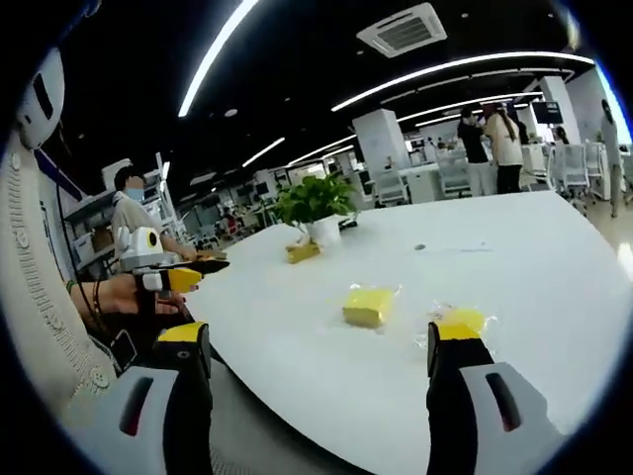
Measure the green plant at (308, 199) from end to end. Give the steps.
Real span ≈ 32.4 cm
Opposite edges: (277, 204), (348, 194)
Apparent span = √((348 − 277)² + (204 − 194)²) = 72 px
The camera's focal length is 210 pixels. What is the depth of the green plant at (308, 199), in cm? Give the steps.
Depth = focal length × real span / apparent span = 210 × 32.4 / 72 = 94.5 cm
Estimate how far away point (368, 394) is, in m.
0.23
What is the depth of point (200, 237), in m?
5.45
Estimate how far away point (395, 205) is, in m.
3.38
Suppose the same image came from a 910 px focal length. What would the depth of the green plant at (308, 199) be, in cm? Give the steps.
Depth = focal length × real span / apparent span = 910 × 32.4 / 72 = 409.5 cm
